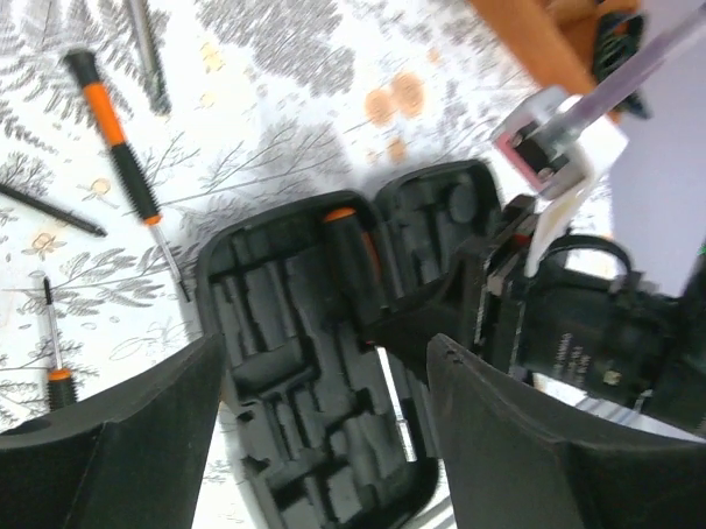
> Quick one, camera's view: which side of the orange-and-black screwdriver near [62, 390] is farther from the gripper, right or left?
left
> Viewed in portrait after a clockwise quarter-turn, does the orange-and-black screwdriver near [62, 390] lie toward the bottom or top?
top
